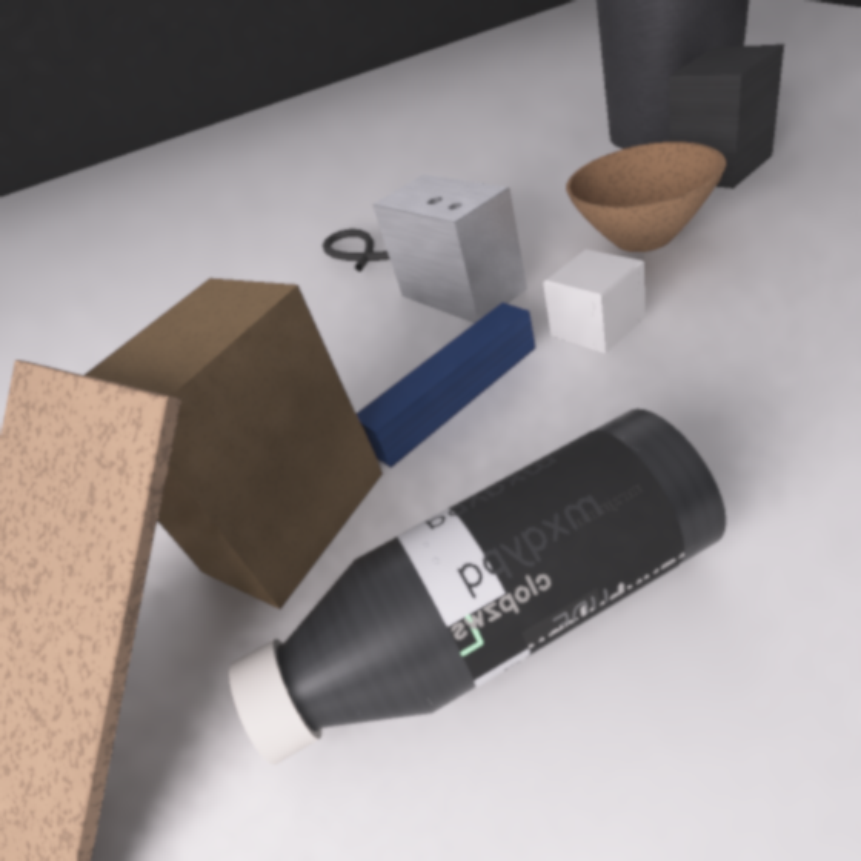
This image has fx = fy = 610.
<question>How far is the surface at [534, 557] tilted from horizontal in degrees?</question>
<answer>37</answer>
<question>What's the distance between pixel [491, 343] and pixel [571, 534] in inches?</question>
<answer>5.3</answer>
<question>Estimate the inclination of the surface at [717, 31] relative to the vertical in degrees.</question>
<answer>2</answer>
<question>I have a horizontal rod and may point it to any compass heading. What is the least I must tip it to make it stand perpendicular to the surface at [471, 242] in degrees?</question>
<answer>0</answer>
